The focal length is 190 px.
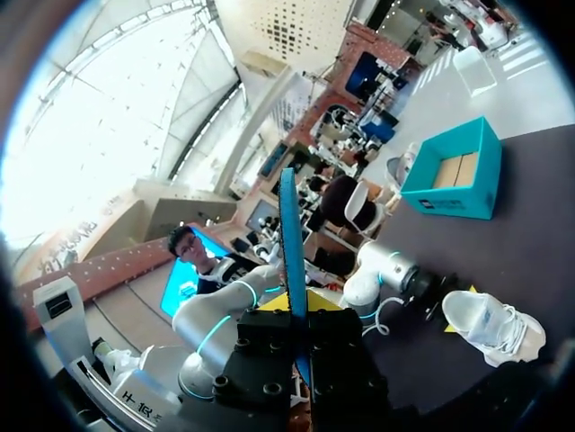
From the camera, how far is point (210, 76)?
4.704 meters

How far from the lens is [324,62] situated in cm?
464.8

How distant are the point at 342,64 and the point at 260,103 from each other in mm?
3319

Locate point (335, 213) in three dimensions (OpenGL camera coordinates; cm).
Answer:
(34.0, 7.3, -184.2)

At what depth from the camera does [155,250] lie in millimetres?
3031

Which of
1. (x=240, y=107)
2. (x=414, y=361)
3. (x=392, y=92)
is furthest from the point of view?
(x=240, y=107)

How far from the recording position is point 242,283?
52.8 cm

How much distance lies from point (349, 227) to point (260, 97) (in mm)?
6404

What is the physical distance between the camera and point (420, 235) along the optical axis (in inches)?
24.50

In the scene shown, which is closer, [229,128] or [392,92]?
[392,92]

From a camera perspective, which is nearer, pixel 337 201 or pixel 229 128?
pixel 337 201

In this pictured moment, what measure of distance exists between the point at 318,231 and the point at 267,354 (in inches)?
96.13

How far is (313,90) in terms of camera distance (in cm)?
561.8

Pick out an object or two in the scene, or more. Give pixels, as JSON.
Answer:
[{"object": "insole", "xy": [292, 226]}]

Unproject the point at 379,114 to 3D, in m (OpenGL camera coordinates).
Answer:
(2.045, 2.767, -4.060)

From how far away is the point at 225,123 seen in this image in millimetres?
6467

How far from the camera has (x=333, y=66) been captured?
452.4 cm

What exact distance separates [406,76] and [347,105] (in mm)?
2563
